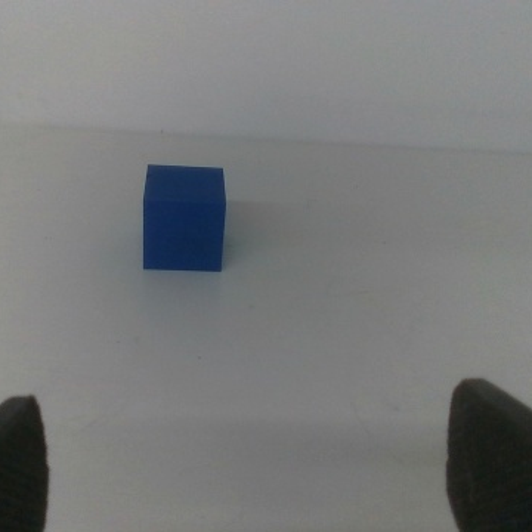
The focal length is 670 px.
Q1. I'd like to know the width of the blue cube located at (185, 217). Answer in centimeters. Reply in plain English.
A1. Measured across, the blue cube located at (185, 217) comes to 5.1 cm.

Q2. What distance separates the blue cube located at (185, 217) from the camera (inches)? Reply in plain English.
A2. From the lens, the blue cube located at (185, 217) is about 16.3 in away.

